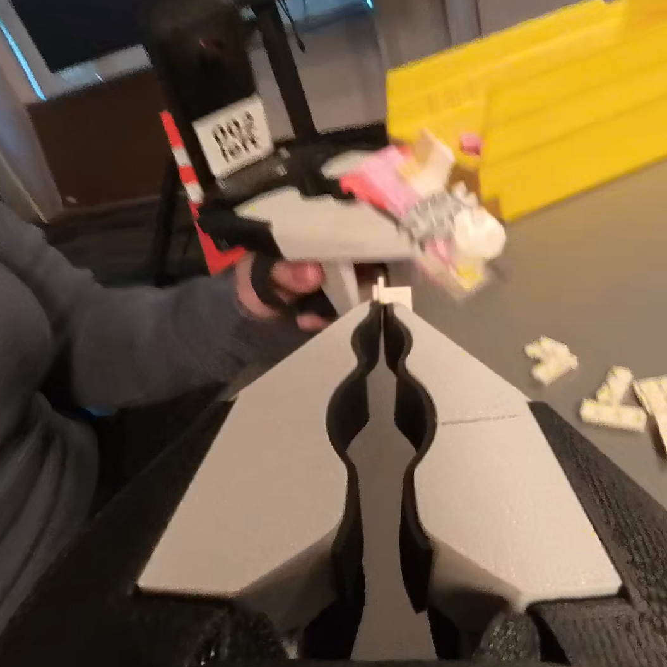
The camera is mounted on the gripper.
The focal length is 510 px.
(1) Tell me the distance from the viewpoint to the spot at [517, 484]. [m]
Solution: Approx. 0.075 m
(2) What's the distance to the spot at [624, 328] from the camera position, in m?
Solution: Approx. 0.247 m
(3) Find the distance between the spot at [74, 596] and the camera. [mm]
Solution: Approx. 66 mm
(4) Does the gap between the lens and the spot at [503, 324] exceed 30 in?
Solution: Nope
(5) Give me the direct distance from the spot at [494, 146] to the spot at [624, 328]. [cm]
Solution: Approx. 16.7 cm
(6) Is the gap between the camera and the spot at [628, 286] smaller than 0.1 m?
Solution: Nope
